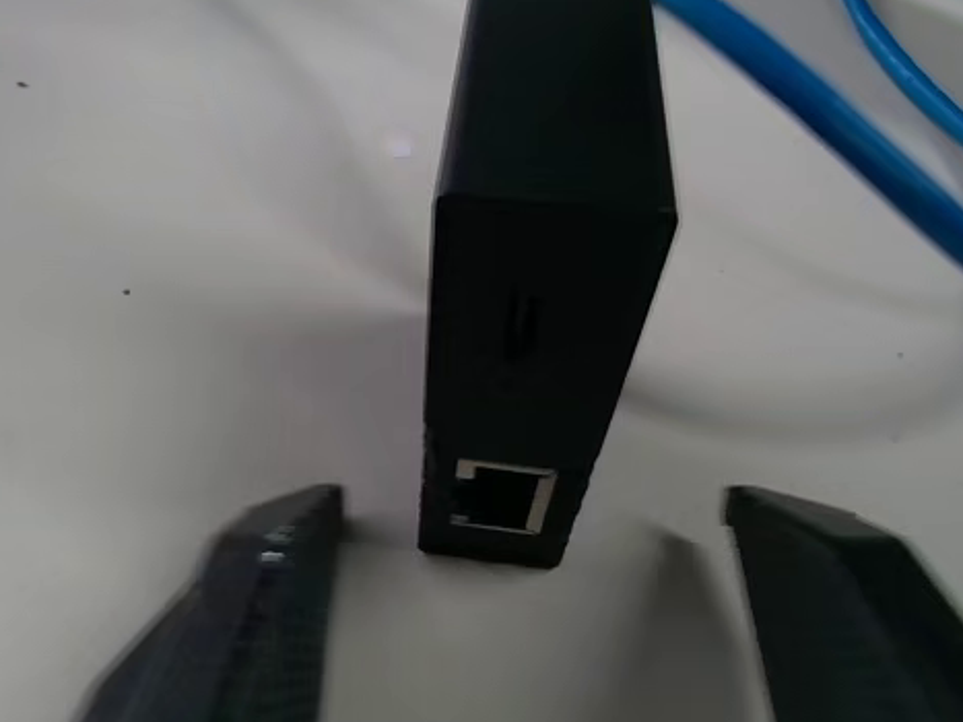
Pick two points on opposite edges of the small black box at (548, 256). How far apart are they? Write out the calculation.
Actual span ≈ 1.9 cm
Edges: (432, 242), (660, 271)
Span in pixels = sqrt((660 - 432)^2 + (271 - 242)^2) = 230 px
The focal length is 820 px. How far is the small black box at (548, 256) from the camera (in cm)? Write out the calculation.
Distance from the camera = focal length * actual span / span in pixels = 820 * 1.9 / 230 = 6.8 cm
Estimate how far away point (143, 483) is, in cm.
10.6
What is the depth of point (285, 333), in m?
0.121
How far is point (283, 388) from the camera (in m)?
0.115
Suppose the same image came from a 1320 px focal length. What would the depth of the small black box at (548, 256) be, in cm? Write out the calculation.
Distance from the camera = focal length * actual span / span in pixels = 1320 * 1.9 / 230 = 10.9 cm
